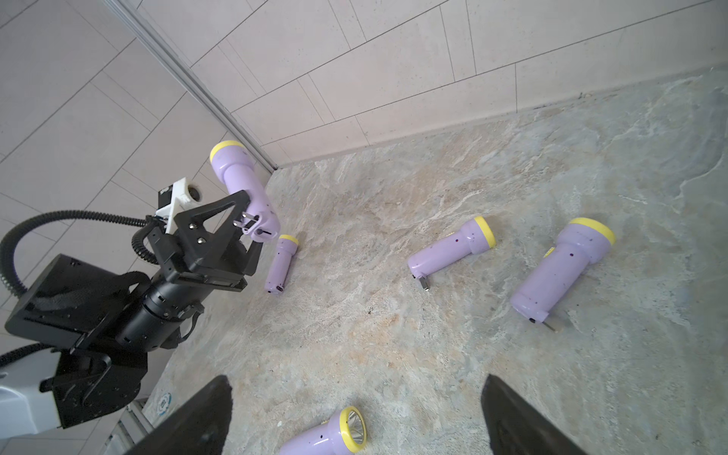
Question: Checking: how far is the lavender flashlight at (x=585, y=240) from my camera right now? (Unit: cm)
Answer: 28.2 cm.

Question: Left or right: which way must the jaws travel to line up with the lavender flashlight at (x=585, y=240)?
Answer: Right.

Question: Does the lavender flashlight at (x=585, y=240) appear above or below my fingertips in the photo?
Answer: Above.

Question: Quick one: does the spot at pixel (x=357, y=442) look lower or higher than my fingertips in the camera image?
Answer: Lower.

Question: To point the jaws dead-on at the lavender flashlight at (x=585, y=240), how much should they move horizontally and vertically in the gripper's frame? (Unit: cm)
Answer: Right 25.6 cm / down 3.7 cm.

